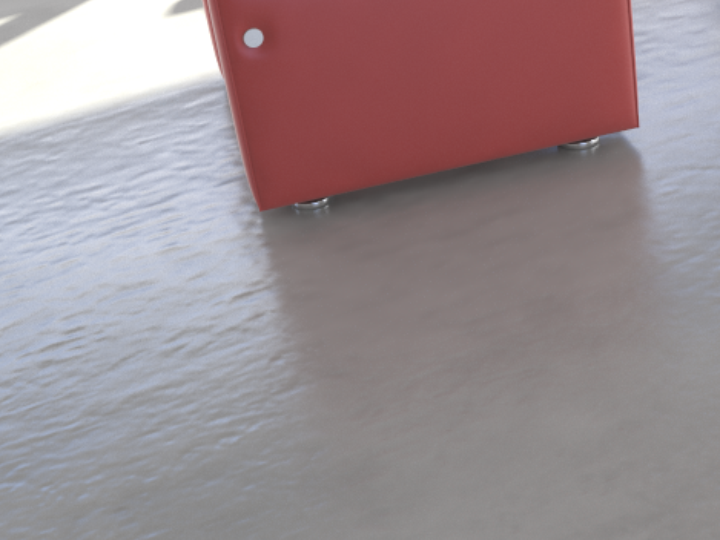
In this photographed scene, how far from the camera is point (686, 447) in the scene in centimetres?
246

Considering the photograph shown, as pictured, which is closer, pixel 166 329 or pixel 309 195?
pixel 166 329

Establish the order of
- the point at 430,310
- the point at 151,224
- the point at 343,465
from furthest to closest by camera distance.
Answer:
the point at 151,224 > the point at 430,310 > the point at 343,465

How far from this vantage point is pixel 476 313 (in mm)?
2963

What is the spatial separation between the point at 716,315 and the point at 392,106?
1.00m

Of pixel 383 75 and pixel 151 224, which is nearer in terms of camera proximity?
pixel 383 75

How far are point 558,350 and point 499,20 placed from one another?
95 centimetres

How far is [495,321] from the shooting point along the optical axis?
2923 millimetres

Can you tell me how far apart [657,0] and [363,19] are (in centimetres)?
160

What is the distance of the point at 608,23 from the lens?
3391mm

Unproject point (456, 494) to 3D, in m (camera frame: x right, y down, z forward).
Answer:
(0.17, 0.40, 2.44)

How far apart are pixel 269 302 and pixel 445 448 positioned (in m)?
0.73

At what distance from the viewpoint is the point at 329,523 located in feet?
7.97

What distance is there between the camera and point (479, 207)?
3.39m

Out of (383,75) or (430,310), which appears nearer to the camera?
(430,310)

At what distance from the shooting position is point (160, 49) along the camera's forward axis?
487 centimetres

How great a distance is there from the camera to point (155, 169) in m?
3.93

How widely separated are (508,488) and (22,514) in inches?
36.1

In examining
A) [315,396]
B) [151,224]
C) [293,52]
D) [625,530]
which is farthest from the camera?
[151,224]

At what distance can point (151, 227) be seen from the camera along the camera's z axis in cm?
359

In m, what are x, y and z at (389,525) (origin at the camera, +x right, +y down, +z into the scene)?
(0.05, 0.44, 2.40)

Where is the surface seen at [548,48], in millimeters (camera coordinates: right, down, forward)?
(471, -555, 3390)

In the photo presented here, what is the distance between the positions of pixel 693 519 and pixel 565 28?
1.48m
